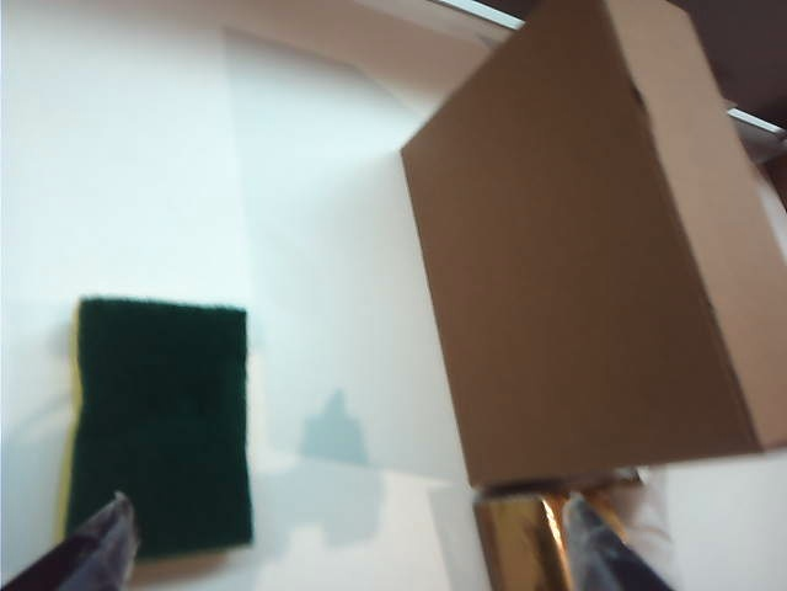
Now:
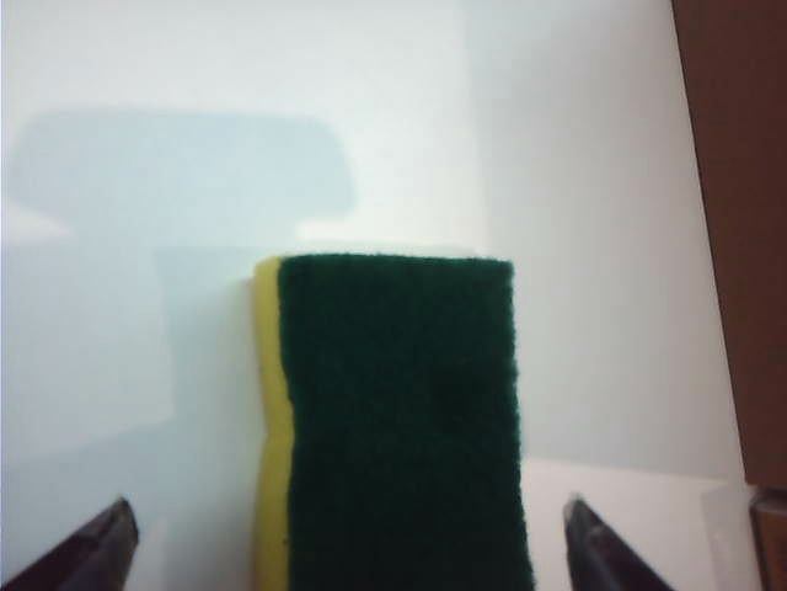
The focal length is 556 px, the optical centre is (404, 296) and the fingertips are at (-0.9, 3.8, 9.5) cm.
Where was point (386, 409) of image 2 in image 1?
[150, 397]
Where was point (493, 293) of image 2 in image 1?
[233, 328]
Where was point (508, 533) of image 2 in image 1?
[236, 483]
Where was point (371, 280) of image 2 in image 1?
[144, 314]
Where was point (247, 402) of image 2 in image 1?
[62, 400]
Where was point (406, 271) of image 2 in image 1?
[170, 311]
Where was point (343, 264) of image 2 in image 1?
[124, 304]
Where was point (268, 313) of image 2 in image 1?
[74, 336]
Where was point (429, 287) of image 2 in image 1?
[186, 322]
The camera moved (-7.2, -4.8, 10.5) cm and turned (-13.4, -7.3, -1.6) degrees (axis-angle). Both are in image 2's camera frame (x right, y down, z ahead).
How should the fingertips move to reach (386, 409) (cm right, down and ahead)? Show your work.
Match in image 1: (150, 397)
Lens distortion: small
Without the rotation = (150, 397) rotated by (13.4, 7.3, 1.6) degrees = (233, 258)
Disparity in x = 233 - 386 = -153 px
Pixels from centre = 233 - 404 = -171 px
Depth = (focal length * move right - pixels from centre * move ahead) / disparity = (556 * (-7.2) - (-171) * 10.5) / (-153) = (-4003.2 - (-1795.5)) / (-153) = -2207.7 / (-153) = 14.4 cm
Right of the camera = (x - centre x) * depth / focal length = (386 - 404) * 14.4 / 556 = -0.5 cm
Down from the camera = (y - centre y) * depth / focal length = (409 - 296) * 14.4 / 556 = 2.9 cm
Offset = (right, down, depth) - fingertips = (-0.5, 2.9, 14.4) - (-0.9, 3.8, 9.5) = (0.4, -0.9, 4.9) cm
Is that point where the fingertips would close? no
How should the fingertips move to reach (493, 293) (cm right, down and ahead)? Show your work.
Match in image 1: (233, 328)
Lens distortion: small
Without the rotation = (233, 328) rotated by (13.4, 7.3, 1.6) degrees = (307, 194)
Disparity in x = 307 - 493 = -186 px
Pixels from centre = 307 - 404 = -97 px
Depth = (focal length * move right - pixels from centre * move ahead) / disparity = (556 * (-7.2) - (-97) * 10.5) / (-186) = (-4003.2 - (-1018.5)) / (-186) = -2984.7 / (-186) = 16.0 cm
Right of the camera = (x - centre x) * depth / focal length = (493 - 404) * 16.0 / 556 = 2.6 cm
Down from the camera = (y - centre y) * depth / focal length = (293 - 296) * 16.0 / 556 = -0.1 cm
Offset = (right, down, depth) - fingertips = (2.6, -0.1, 16.0) - (-0.9, 3.8, 9.5) = (3.5, -3.9, 6.5) cm
Is that point where the fingertips would close? no
